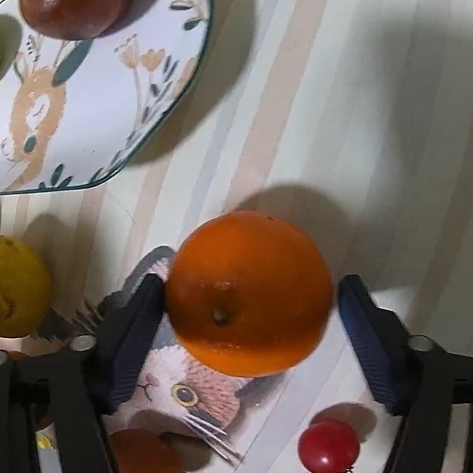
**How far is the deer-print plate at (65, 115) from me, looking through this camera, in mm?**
160 mm

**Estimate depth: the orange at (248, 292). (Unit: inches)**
3.7 in

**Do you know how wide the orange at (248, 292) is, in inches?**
2.2 in

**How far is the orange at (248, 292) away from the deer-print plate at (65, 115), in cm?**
14.8 cm

